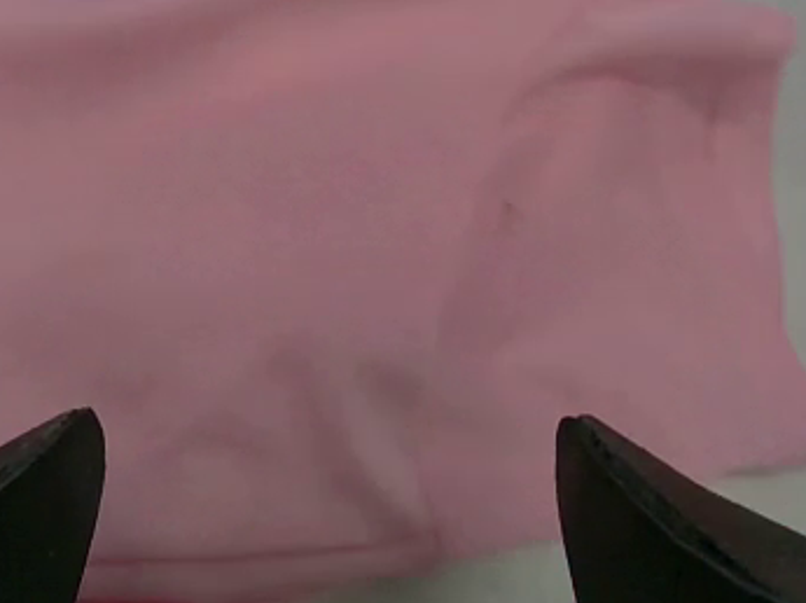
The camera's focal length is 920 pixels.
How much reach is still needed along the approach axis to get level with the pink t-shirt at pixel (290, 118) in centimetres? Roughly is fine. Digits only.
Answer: 11
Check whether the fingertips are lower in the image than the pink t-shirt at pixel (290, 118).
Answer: yes
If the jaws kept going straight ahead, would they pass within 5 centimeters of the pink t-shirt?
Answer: yes
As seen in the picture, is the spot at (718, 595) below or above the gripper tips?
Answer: below
